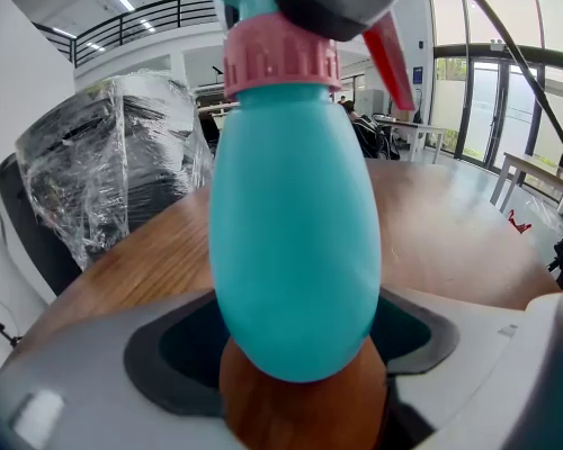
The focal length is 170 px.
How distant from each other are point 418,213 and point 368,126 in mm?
1551

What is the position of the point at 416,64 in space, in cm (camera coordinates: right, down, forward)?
(314.5, -378.1, 224.2)

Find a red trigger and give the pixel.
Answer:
(391, 61)

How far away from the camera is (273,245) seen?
47mm

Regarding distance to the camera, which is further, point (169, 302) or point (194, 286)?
point (194, 286)

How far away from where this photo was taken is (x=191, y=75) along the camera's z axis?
2832 millimetres

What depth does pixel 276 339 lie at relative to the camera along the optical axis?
2.30 inches

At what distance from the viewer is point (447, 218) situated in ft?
0.579

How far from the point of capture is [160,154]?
35.4 cm

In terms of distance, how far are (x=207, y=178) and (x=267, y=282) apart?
61.4 cm

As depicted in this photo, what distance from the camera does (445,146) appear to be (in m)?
2.747

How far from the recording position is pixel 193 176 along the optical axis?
47.4 cm

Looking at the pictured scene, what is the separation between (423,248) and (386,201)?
103 mm

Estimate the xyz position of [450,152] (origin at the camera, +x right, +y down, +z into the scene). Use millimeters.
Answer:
(3983, -1629, 2659)

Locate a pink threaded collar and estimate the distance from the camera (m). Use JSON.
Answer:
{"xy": [279, 56], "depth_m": 0.035}

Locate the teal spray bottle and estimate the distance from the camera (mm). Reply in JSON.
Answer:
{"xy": [294, 249], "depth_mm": 46}

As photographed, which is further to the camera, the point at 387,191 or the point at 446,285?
the point at 387,191

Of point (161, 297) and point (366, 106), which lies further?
point (366, 106)

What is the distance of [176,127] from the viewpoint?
1.241 feet

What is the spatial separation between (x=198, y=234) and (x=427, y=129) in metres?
2.272
